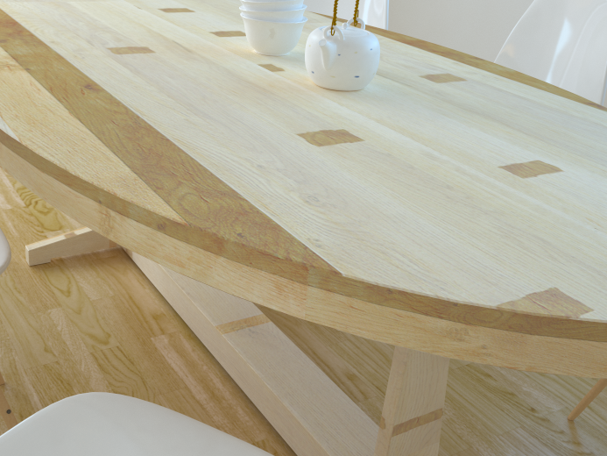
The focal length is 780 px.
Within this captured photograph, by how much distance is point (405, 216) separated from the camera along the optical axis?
956 mm

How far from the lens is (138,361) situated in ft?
6.14

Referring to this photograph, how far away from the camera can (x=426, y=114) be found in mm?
1381

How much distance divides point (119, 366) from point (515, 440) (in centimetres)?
91

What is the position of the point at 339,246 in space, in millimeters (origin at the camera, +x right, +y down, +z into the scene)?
(40, 21, 863)

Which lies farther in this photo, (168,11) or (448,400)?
(168,11)

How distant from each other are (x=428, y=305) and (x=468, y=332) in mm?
48

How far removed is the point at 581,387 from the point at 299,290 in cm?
133

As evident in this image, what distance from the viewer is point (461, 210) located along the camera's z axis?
0.99 metres

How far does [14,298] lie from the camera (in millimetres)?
2082

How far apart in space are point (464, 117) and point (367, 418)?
0.64 metres

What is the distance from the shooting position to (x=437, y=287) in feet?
2.61

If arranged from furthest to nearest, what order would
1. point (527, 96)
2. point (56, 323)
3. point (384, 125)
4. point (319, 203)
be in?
1. point (56, 323)
2. point (527, 96)
3. point (384, 125)
4. point (319, 203)

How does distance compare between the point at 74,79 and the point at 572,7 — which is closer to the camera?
the point at 74,79

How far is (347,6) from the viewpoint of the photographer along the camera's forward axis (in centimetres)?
269

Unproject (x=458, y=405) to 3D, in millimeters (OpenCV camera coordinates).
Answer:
(358, 408, 1820)

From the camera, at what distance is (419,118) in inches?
53.2

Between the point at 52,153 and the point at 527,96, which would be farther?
the point at 527,96

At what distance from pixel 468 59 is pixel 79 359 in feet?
3.86

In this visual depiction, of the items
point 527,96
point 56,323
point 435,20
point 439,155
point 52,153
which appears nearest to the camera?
point 52,153

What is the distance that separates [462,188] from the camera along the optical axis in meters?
1.06

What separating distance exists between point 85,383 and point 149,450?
2.98ft

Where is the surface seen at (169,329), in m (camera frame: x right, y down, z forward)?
(-0.34, 0.26, 2.01)
